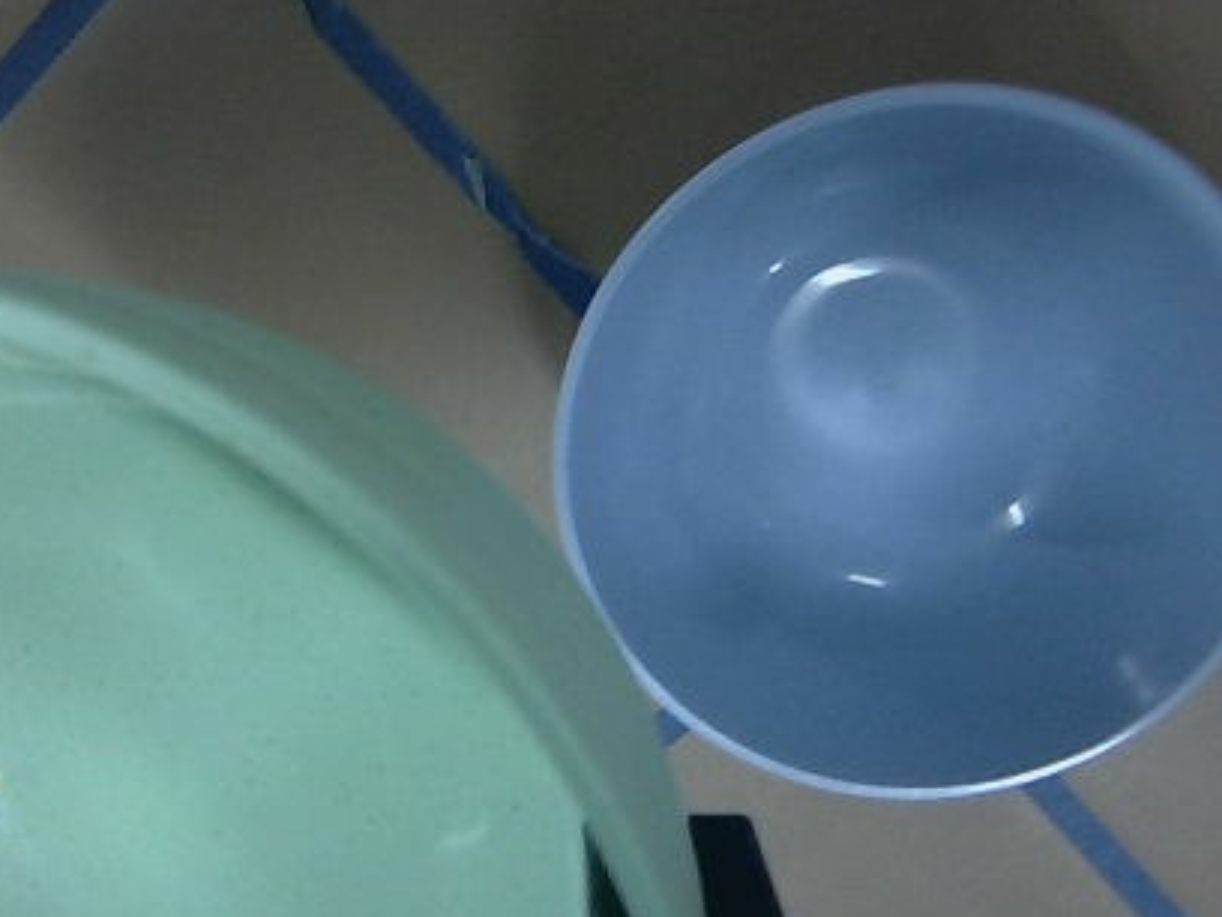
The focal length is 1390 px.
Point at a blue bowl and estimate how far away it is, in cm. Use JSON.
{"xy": [935, 436], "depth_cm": 34.2}
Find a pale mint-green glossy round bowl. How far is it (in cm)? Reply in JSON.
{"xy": [106, 714], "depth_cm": 19.0}
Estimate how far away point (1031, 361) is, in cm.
33.4
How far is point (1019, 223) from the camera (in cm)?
31.6
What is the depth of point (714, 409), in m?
0.34
